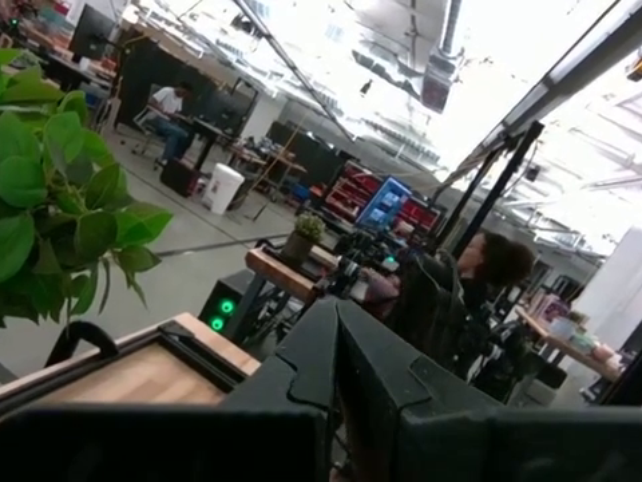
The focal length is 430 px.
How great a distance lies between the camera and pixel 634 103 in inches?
123.48

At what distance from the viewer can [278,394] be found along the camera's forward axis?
2.34 inches

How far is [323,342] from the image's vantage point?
7.9 cm

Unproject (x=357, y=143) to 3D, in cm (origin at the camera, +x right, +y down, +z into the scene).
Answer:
(38.5, -103.6, 466.9)

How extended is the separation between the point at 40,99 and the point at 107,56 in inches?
153.42

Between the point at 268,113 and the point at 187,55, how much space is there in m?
1.04

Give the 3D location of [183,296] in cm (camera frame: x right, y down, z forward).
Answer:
(-86.5, 34.9, 268.0)

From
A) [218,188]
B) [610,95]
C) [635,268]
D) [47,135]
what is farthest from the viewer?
[218,188]

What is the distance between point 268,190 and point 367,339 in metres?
4.85

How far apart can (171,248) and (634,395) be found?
9.988 ft

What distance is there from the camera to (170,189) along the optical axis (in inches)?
176.31

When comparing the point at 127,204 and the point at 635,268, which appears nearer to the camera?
the point at 127,204

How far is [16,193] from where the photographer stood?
0.683ft

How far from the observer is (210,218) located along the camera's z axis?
4.44 meters

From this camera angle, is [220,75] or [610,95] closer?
[610,95]

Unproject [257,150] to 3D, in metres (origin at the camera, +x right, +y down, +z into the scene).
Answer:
(-0.707, -0.994, 4.758)

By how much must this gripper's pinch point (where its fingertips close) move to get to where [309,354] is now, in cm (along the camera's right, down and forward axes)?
(-0.7, -0.1, -3.7)

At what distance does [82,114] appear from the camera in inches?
11.77

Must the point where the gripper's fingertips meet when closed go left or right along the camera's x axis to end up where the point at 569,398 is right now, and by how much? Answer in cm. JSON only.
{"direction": "right", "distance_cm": 193.5}

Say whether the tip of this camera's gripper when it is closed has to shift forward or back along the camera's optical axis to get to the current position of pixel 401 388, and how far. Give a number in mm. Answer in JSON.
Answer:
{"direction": "back", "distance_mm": 47}

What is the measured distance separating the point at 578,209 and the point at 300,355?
192.77 inches

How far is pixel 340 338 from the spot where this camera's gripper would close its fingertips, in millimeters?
24

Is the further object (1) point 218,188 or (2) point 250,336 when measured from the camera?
(1) point 218,188

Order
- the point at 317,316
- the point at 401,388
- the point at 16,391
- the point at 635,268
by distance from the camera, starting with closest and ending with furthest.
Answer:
the point at 401,388 → the point at 317,316 → the point at 16,391 → the point at 635,268

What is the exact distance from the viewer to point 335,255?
2.06 m

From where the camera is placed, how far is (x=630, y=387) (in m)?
0.71

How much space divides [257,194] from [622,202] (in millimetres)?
3597
